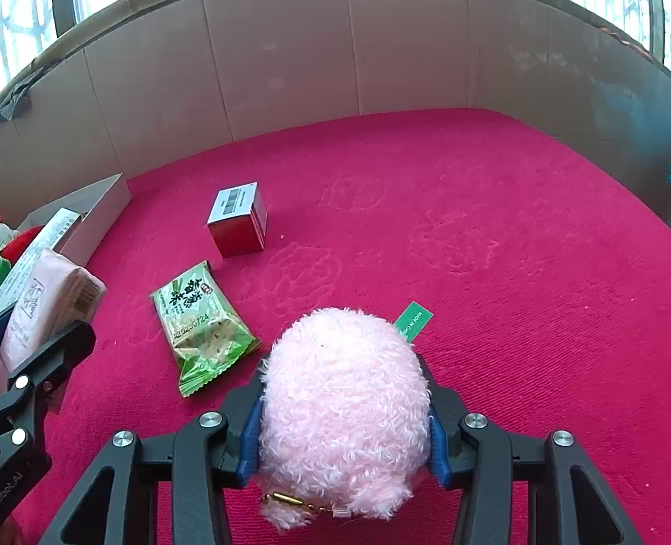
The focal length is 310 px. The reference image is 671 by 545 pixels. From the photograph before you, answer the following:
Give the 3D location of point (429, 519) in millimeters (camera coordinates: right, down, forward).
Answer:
(36, 94, 85)

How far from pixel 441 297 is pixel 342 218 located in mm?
101

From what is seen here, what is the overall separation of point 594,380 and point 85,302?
0.258 m

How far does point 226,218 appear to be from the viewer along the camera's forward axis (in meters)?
0.192

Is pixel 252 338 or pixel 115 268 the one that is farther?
pixel 115 268

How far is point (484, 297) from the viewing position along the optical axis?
159 mm

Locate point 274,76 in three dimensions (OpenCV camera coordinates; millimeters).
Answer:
(-85, -273, 359)

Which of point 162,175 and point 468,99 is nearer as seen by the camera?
point 162,175

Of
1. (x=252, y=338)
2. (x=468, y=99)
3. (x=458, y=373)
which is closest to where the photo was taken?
(x=458, y=373)

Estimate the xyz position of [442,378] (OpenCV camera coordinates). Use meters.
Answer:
(0.049, 0.048, 0.129)

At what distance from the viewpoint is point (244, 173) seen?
31.7 cm

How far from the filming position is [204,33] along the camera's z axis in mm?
291

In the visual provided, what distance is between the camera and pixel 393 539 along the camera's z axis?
0.081 m

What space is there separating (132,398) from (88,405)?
0.132 ft

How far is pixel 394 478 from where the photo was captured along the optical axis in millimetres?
65

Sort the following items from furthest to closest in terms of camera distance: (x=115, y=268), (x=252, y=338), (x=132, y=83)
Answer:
(x=132, y=83) > (x=115, y=268) > (x=252, y=338)

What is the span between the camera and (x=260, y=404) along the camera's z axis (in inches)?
3.37

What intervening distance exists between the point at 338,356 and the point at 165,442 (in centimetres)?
5.8

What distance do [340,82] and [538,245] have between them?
350 millimetres

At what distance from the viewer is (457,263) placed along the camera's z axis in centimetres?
18.2

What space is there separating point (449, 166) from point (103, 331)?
33.5 cm

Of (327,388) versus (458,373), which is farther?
(458,373)

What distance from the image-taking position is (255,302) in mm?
179
